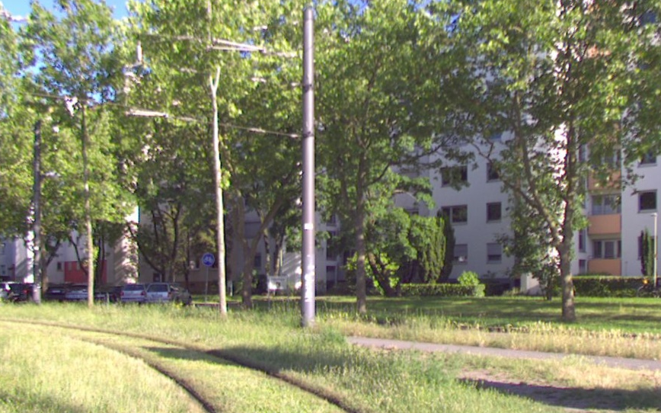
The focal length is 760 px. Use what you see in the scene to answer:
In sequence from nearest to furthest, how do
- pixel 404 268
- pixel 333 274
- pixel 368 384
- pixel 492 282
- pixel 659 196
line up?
pixel 368 384 → pixel 659 196 → pixel 492 282 → pixel 404 268 → pixel 333 274

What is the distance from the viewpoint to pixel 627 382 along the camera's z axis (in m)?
9.07

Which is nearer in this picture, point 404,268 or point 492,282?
point 492,282

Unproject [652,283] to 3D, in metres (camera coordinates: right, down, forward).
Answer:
(17.31, 4.04, 40.47)

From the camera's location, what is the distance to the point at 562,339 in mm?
14255

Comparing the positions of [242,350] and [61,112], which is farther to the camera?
[61,112]

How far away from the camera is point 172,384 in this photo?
9.18 meters

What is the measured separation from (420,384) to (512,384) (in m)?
1.24

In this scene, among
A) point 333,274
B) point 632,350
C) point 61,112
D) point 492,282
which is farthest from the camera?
point 333,274

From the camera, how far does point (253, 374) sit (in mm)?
10071

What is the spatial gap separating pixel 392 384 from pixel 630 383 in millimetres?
2876

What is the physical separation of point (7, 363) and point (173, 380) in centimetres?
303

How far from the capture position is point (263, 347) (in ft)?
43.8

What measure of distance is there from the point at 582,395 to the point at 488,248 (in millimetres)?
45359

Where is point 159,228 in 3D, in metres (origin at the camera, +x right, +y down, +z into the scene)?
(-14.00, 1.80, 62.62)

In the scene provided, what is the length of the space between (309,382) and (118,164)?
5402cm

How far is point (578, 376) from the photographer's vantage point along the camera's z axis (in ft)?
32.5

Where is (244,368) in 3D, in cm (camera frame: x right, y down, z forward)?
(-125, 227, 1086)

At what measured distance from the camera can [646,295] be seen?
35.2m

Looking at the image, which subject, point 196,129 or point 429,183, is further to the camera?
point 429,183

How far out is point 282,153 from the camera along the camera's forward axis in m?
35.0

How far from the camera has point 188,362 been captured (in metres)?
11.8

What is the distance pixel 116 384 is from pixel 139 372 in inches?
29.5
